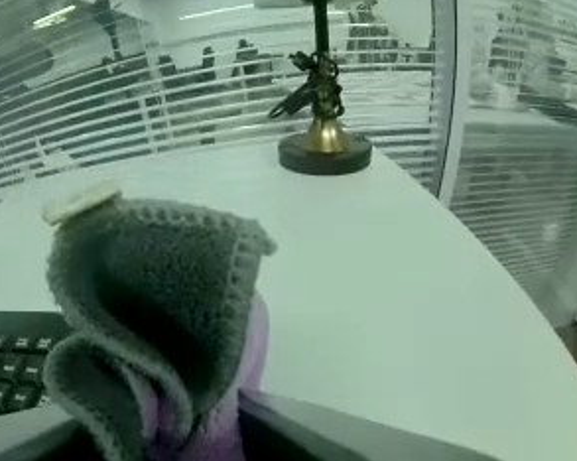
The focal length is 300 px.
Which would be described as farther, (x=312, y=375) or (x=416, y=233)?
(x=416, y=233)

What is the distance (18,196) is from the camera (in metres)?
0.403

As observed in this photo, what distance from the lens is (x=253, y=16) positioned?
0.431 m

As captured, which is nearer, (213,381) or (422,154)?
(213,381)

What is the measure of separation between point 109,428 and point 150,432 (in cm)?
1.3

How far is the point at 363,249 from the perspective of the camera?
0.852ft

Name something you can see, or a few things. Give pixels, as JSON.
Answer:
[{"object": "cloth", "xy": [158, 328]}]

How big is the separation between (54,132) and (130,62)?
8.40 inches

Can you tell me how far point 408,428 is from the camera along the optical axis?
0.136 metres

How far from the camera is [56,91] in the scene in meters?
0.410

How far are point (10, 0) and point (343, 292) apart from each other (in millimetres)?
699

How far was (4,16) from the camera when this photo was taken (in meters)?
0.311

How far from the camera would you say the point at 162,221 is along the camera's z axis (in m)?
0.057

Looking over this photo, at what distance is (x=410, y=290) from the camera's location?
0.715 ft

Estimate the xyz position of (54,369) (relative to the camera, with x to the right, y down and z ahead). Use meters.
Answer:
(-0.058, 0.037, 0.056)

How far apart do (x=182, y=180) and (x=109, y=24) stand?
1.040 ft

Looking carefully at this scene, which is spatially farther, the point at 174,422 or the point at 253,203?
the point at 253,203

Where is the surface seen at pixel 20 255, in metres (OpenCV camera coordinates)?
(-0.306, 0.028, 0.250)
